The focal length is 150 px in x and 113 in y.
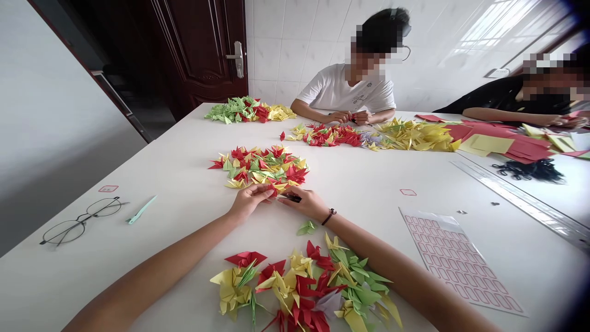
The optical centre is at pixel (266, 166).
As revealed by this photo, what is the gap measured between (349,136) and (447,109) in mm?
1503

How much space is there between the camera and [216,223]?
27.3 centimetres

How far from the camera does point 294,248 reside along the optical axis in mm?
288

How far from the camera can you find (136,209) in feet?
1.104

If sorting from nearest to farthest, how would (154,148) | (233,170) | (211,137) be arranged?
(233,170) → (154,148) → (211,137)

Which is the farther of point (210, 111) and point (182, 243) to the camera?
point (210, 111)

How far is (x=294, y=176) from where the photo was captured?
42.6cm

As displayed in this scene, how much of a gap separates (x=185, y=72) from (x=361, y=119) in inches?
69.02

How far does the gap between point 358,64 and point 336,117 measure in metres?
0.341

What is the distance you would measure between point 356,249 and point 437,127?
76.9 cm

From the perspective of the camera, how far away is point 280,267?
0.842 feet

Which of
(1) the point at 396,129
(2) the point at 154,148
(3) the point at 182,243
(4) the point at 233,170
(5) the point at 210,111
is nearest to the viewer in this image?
(3) the point at 182,243

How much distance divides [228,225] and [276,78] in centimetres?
199.3

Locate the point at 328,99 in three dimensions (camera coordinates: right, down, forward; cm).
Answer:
(37.9, -55.1, 89.7)

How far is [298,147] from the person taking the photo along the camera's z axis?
1.945 feet

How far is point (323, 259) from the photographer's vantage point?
256 millimetres

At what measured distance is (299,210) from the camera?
1.040 ft

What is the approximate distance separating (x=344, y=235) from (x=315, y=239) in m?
0.057

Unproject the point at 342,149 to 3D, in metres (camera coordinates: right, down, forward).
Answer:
(0.306, -0.095, 0.589)

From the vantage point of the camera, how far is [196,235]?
257 mm

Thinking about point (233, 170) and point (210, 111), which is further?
point (210, 111)

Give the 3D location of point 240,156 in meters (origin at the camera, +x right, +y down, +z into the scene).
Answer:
(-0.091, -0.046, 0.488)
